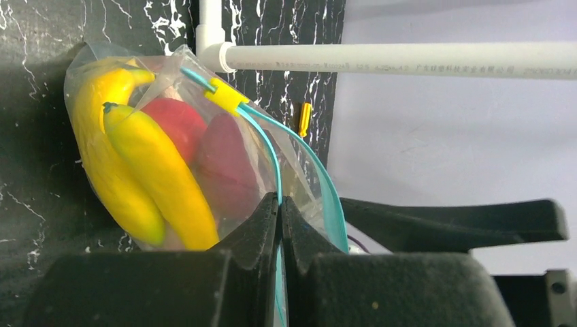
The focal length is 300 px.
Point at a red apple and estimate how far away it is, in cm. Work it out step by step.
Location: (177, 117)
Edges: (158, 98), (197, 144)
Apparent size = sqrt((197 - 158)^2 + (144 - 98)^2) = 60 px
Real size ≈ 4.0 cm
Depth = focal length * real size / apparent size = 300 * 4.0 / 60 = 20.0 cm
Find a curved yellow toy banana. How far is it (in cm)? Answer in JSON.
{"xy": [141, 142], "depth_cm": 17.9}
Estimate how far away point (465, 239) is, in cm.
17.1
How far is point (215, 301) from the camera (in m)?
0.03
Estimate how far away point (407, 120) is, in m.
0.72
